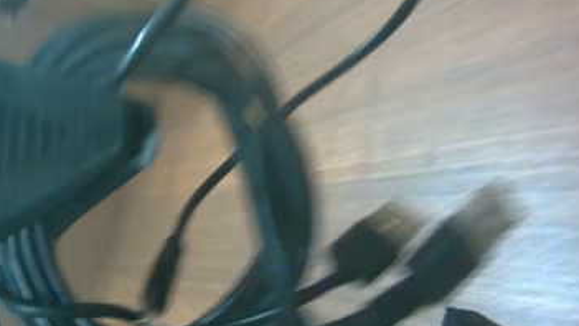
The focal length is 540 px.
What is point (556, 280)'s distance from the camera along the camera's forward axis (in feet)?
0.729

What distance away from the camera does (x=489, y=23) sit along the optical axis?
0.297m

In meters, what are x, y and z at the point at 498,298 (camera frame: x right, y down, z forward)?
(0.088, 0.057, 0.240)

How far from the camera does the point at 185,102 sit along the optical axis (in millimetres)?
748

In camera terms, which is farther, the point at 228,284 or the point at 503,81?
the point at 228,284

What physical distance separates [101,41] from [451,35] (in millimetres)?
248

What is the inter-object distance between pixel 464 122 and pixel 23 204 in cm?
23.2

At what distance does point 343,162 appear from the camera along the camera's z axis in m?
0.371

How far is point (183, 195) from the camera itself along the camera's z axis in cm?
62.7

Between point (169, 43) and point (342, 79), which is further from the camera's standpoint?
point (342, 79)

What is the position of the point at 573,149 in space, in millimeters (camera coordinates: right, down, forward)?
(115, -6, 233)

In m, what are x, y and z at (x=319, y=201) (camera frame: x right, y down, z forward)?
(0.020, 0.027, 0.386)

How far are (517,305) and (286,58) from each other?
13.01 inches

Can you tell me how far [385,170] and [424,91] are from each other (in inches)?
2.05

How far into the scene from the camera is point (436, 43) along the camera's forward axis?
0.328m

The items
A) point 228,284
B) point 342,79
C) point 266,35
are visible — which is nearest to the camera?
point 342,79

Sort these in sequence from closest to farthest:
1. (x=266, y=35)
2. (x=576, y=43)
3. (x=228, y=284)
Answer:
(x=576, y=43)
(x=228, y=284)
(x=266, y=35)

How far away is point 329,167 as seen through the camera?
1.256ft

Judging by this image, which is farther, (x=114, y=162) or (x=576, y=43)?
(x=576, y=43)

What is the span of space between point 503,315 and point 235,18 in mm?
532

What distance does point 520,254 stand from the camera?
0.238 m

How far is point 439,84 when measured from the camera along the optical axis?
31.4 cm
